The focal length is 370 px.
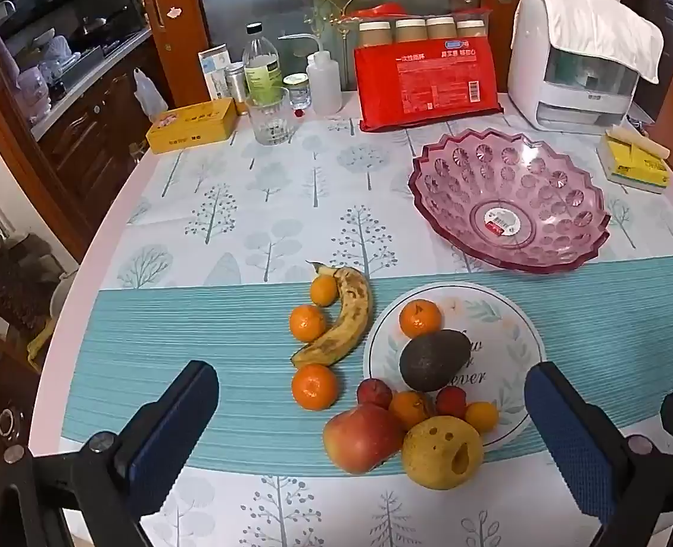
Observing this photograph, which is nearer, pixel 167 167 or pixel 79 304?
pixel 79 304

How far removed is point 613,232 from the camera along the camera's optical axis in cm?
44.9

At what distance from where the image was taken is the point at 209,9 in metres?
0.610

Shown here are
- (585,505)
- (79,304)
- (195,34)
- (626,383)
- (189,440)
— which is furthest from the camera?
(195,34)

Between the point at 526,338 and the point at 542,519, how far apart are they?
208 mm

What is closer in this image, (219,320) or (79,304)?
(219,320)

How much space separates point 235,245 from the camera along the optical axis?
503mm

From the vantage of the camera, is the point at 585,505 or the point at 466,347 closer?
the point at 585,505

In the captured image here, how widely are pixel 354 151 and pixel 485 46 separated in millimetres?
336

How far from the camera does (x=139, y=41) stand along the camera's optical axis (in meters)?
1.503

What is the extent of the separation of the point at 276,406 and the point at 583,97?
72.2cm

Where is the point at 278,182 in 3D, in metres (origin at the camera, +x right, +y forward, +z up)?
(-0.095, 0.574, 0.145)

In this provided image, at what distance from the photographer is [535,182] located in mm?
488

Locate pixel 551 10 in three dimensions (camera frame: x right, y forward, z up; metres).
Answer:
(0.341, 0.404, 0.430)

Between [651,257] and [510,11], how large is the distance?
0.578m

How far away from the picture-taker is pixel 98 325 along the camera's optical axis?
44.3cm

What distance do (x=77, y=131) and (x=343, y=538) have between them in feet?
5.486

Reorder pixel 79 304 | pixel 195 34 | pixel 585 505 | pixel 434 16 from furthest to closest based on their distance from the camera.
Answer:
1. pixel 195 34
2. pixel 434 16
3. pixel 79 304
4. pixel 585 505

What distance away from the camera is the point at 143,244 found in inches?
20.76

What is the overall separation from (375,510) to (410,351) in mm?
160

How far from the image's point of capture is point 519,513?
10.41 inches

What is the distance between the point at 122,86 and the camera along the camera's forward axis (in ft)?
4.761

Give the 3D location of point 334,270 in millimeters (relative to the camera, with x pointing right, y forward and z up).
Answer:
(-3, 446, 4)
